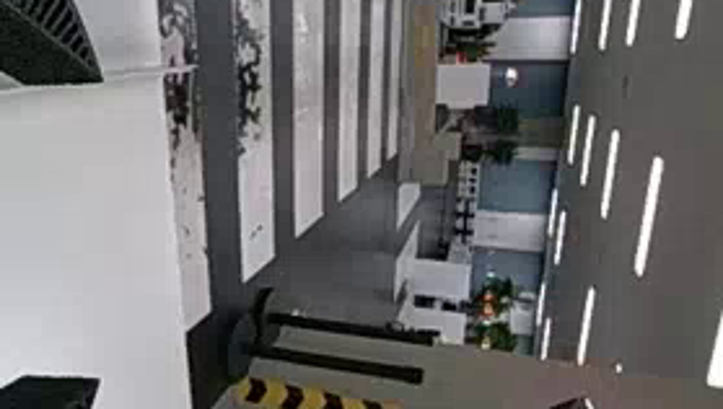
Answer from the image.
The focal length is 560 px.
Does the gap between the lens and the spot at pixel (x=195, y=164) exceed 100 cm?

Yes.

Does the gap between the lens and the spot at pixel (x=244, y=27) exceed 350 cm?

No.

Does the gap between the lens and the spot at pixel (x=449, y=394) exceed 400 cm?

No.

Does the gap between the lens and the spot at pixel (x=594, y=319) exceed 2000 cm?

No.

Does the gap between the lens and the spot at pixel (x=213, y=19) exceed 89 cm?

Yes.

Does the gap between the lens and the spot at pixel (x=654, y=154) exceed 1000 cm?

No.

